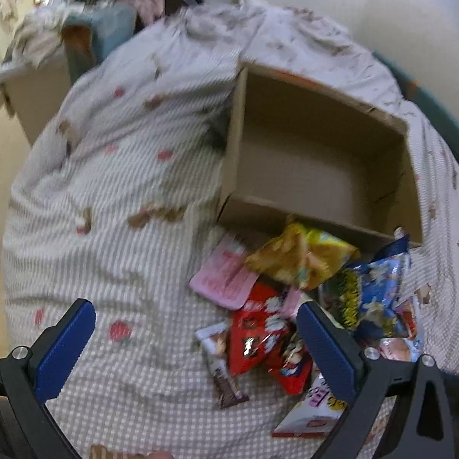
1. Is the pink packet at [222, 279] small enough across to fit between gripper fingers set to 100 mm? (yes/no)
Yes.
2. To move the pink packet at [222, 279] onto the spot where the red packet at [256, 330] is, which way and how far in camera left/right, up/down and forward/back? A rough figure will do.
Right: 25 mm; down: 37 mm; back: 51 mm.
